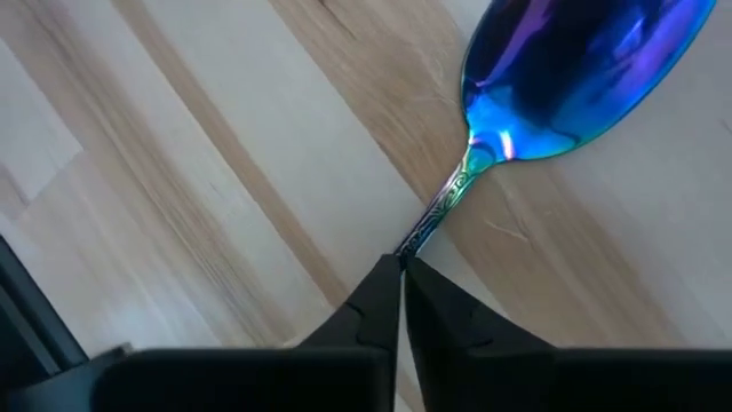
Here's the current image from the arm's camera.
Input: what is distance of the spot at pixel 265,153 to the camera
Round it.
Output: 11 centimeters
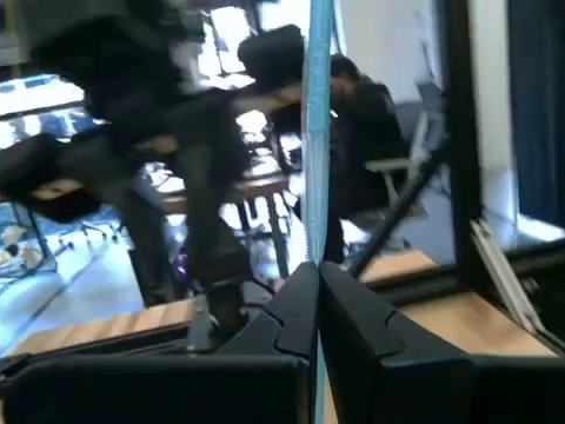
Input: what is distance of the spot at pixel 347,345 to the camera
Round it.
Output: 7 centimeters
